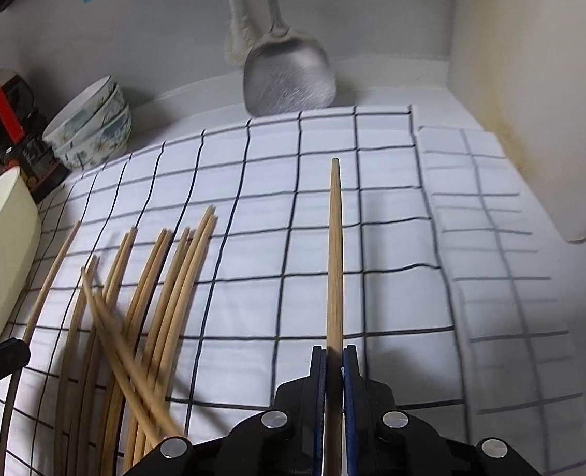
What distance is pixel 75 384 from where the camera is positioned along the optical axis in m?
0.169

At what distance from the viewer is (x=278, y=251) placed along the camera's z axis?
20.6cm

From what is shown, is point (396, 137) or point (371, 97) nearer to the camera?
point (396, 137)

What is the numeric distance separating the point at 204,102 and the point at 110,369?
347 mm

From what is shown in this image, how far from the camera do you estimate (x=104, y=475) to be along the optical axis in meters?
0.123

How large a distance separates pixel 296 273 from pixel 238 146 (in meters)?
0.147

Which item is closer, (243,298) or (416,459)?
(416,459)

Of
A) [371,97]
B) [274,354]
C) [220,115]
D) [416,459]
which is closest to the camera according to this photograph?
[416,459]

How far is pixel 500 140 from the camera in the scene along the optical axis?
238mm

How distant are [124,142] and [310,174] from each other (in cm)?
27.4

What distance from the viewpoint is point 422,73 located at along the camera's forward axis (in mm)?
346

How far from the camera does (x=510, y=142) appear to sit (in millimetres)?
228

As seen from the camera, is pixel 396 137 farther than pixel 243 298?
Yes

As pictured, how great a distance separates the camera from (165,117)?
0.407 m

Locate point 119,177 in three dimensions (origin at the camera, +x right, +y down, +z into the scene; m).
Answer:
(-0.186, -0.070, 0.303)

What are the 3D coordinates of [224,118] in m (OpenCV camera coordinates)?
(-0.088, -0.152, 0.376)

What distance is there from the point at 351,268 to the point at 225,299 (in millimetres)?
79

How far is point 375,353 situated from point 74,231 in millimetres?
319

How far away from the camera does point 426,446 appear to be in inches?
2.08

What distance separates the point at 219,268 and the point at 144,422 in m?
0.109

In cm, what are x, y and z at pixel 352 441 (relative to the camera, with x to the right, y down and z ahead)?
(1.3, 4.6, 6.1)

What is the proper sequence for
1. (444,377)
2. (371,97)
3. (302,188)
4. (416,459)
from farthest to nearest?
(371,97)
(302,188)
(444,377)
(416,459)

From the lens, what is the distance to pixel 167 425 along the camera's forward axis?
140 millimetres
